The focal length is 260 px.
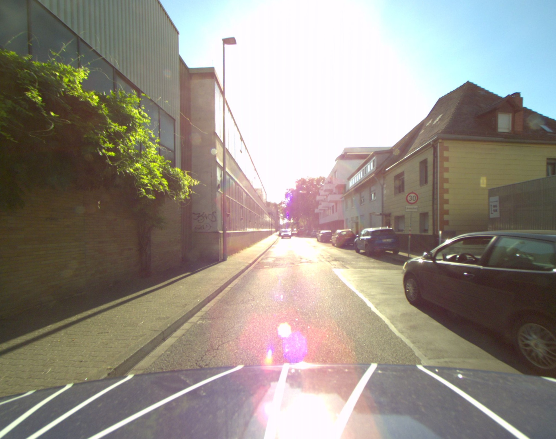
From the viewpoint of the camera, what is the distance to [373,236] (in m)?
14.2

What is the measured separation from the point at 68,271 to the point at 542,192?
42.0 ft

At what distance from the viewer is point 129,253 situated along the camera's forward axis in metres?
7.21

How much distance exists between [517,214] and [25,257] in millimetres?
13213

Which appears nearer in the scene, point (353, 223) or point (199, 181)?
point (199, 181)

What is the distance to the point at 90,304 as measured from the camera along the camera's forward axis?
213 inches

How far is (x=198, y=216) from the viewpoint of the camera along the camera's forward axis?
11.8 meters

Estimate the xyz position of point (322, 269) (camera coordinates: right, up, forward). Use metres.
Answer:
(1.57, -1.76, 8.91)

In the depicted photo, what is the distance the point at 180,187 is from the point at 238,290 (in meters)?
3.22

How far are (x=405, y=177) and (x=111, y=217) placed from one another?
16.6 meters

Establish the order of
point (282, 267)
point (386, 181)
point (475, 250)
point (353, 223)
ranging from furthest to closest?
point (353, 223), point (386, 181), point (282, 267), point (475, 250)

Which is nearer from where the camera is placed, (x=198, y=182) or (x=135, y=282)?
(x=135, y=282)

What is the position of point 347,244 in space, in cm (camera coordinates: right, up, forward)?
(579, -213, 2106)

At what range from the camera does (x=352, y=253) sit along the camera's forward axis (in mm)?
13847

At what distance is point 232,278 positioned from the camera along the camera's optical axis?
27.6ft

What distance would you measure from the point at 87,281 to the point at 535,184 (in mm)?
12895

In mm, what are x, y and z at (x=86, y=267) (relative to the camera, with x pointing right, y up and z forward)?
(-4183, -1076, 5796)

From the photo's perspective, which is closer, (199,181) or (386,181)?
(199,181)

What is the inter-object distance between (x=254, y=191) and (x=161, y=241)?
1975 centimetres

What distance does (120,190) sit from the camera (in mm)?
5354

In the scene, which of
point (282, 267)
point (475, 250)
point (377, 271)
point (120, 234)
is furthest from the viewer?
point (282, 267)

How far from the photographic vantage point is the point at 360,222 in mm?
29362

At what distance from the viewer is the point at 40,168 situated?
412 centimetres
